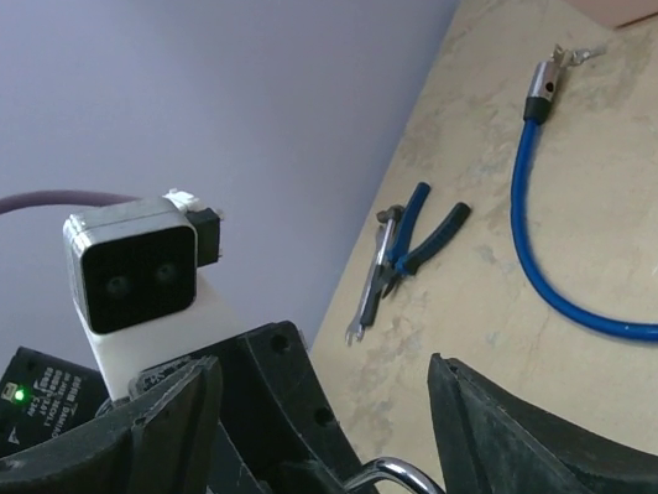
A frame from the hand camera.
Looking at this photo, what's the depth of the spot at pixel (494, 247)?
approx. 0.527 metres

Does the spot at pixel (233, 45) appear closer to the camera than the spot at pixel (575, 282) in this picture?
nope

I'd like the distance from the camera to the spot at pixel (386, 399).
approx. 0.567 metres

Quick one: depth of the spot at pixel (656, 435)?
approx. 0.322 metres

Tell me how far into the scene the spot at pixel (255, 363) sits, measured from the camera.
approx. 0.195 metres

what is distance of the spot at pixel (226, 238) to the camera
approx. 0.743 metres

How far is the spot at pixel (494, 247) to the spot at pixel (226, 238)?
approx. 0.372 metres

